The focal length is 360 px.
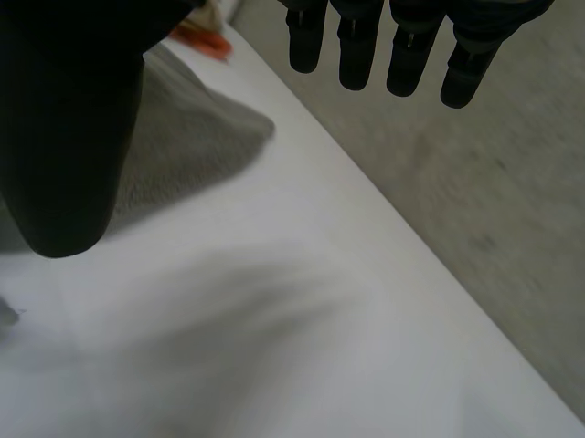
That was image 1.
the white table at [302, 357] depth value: 0.26 m
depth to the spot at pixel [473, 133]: 0.56 m
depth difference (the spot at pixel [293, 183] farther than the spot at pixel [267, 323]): 0.19 m
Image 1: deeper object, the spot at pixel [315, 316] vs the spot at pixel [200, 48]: The spot at pixel [200, 48]
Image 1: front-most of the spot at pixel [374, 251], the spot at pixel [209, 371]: The spot at pixel [209, 371]
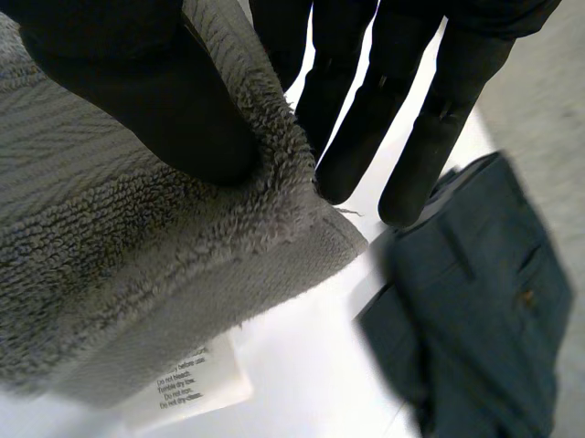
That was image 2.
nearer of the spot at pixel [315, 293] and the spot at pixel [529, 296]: The spot at pixel [315, 293]
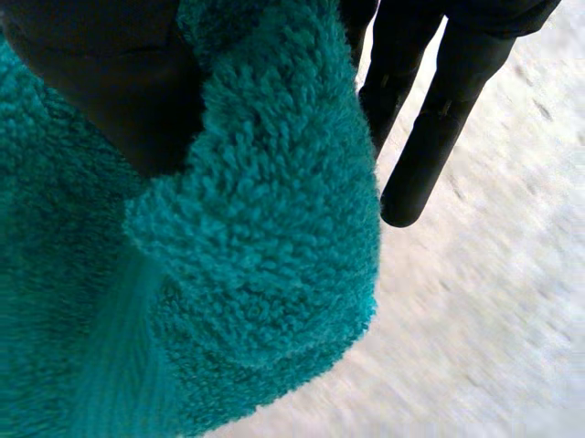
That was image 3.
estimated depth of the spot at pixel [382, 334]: 0.50 m
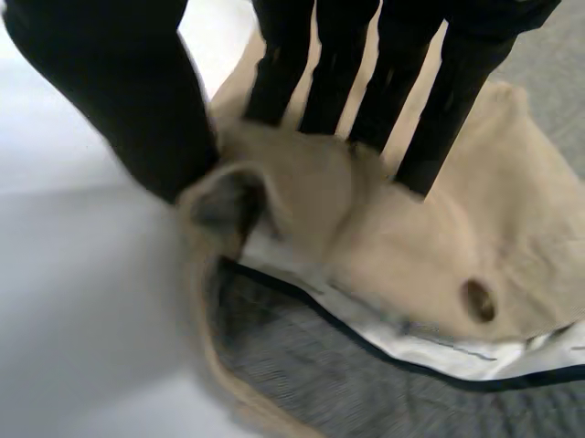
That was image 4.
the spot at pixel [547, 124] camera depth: 0.63 m
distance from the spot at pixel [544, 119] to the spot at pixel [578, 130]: 0.05 m
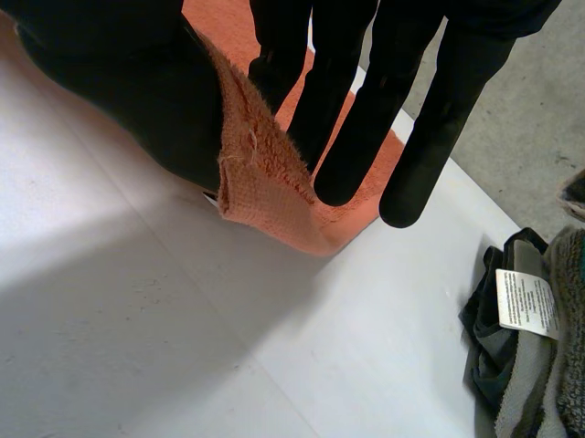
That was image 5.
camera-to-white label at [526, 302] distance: 0.23 m
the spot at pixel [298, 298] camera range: 0.19 m
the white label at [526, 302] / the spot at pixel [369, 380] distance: 0.12 m
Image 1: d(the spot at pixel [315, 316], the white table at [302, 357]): 0.05 m
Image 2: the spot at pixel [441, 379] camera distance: 0.25 m
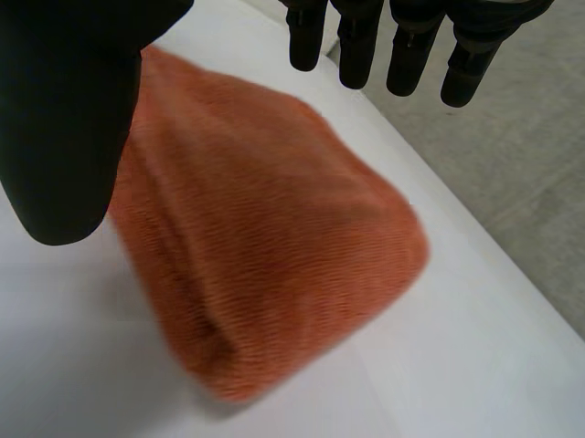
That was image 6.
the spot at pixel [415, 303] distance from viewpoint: 0.29 m
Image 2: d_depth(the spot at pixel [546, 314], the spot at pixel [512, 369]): 0.07 m
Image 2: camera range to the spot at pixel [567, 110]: 0.51 m
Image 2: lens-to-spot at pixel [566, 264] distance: 0.58 m
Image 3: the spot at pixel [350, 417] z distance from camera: 0.48 m
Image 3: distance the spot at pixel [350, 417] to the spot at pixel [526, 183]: 0.44 m
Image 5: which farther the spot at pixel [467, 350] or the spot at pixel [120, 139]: The spot at pixel [467, 350]
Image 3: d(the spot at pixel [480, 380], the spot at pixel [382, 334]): 0.15 m
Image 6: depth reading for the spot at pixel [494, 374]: 0.29 m
